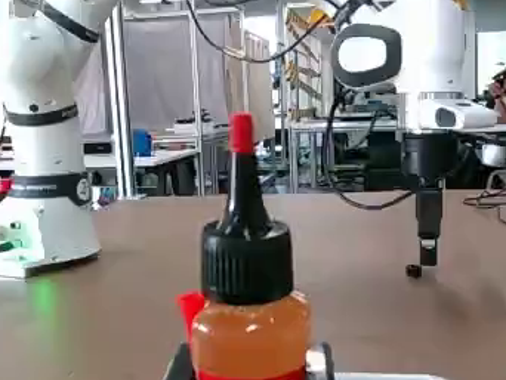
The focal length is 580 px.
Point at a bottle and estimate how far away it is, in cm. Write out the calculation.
Position in the image: (252, 323)
Edges: (196, 316), (309, 316)
Span in pixels = 309 - 196 = 113 px
True span: about 2.6 cm
Depth = focal length * true span / span in pixels = 580 * 2.6 / 113 = 13.3 cm
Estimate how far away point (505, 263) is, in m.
0.844
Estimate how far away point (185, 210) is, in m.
1.390
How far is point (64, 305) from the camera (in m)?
0.753
